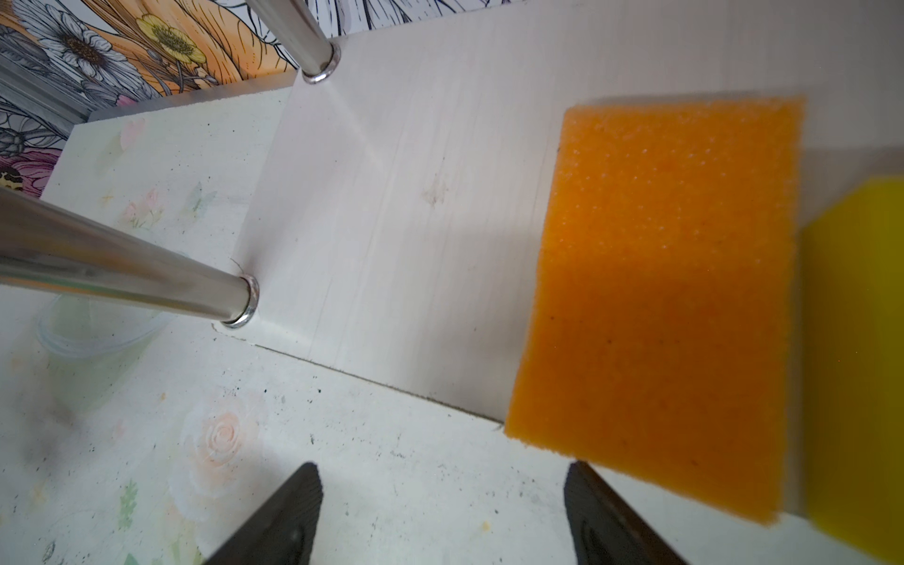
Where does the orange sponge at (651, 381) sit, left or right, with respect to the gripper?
right
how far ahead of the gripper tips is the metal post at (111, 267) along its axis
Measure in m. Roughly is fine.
0.06m
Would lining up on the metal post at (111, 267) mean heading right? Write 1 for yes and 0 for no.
0
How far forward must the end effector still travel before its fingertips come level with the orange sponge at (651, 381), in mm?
10mm
